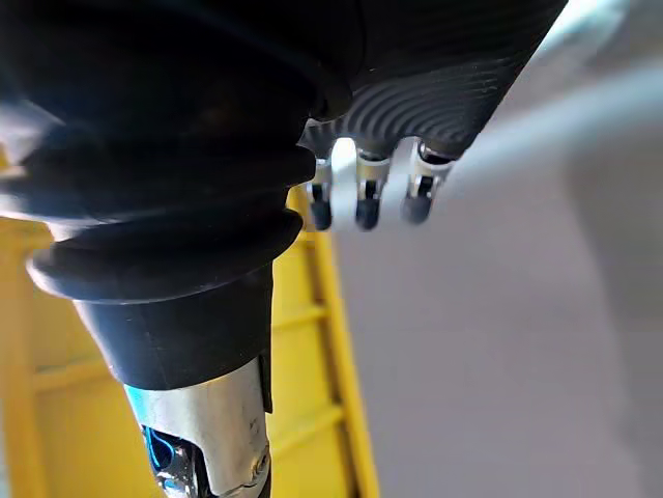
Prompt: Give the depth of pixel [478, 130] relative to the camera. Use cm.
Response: I'd estimate 9.3 centimetres.

